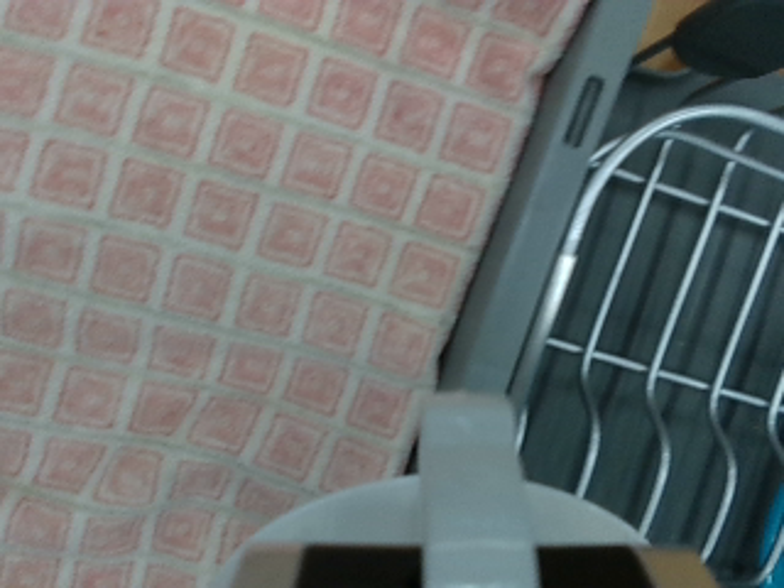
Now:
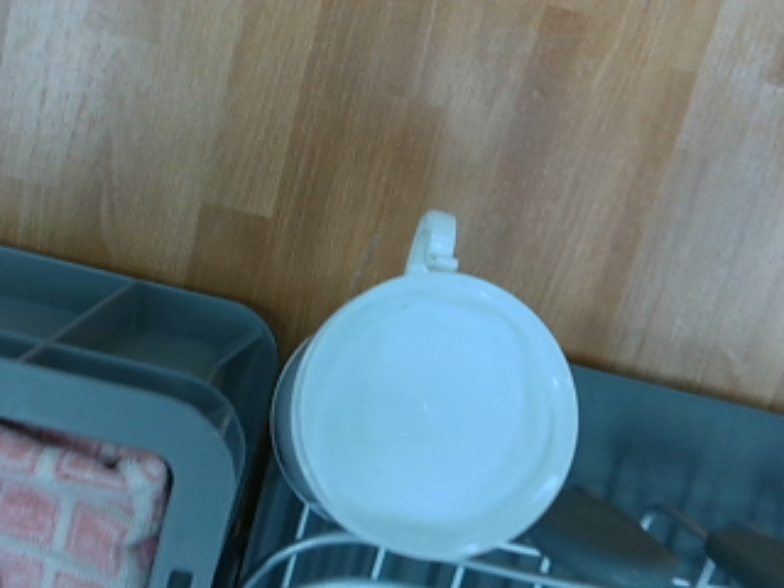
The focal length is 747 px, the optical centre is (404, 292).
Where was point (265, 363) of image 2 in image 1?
hidden
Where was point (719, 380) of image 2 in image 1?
out of view
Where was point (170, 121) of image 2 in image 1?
out of view
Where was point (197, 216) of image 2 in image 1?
out of view
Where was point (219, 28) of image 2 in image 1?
out of view
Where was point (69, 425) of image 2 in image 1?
out of view
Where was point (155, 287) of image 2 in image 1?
out of view
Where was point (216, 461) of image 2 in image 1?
out of view
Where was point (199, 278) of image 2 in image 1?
out of view
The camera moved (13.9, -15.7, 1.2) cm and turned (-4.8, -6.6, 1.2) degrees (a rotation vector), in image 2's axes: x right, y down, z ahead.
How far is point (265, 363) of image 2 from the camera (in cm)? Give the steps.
In image 1: hidden, so can't triangulate
Estimated depth ≈ 29.4 cm
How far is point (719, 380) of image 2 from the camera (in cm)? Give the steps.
In image 1: out of view, so can't triangulate
Estimated depth ≈ 32.2 cm
